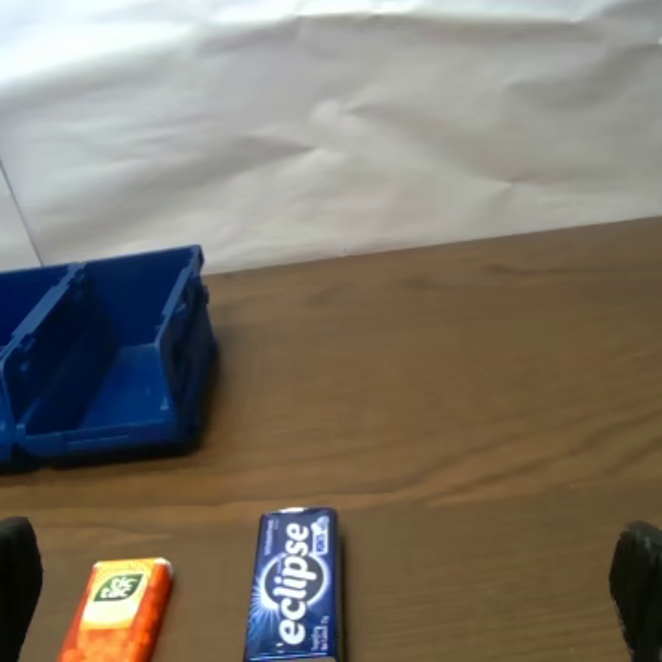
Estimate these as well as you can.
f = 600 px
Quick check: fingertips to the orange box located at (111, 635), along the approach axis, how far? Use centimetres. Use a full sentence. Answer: The remaining forward travel before the fingers are even with the orange box located at (111, 635) is 9.4 centimetres.
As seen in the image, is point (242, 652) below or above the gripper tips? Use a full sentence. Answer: In the image, point (242, 652) is below the gripper tips.
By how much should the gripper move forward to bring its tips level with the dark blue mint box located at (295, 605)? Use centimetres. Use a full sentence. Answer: Moving straight along its axis, the tool tip reaches the level of the dark blue mint box located at (295, 605) after 9.8 centimetres.
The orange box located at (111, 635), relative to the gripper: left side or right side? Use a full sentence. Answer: In the photo, the orange box located at (111, 635) is found to the left of the gripper.
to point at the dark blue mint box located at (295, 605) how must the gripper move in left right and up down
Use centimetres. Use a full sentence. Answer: In its own frame, the gripper should go toward the dark blue mint box located at (295, 605) by 1.8 centimetres left and 14.9 centimetres down.
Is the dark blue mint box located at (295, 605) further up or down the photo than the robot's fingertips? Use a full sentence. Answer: The dark blue mint box located at (295, 605) is further down in the photo.
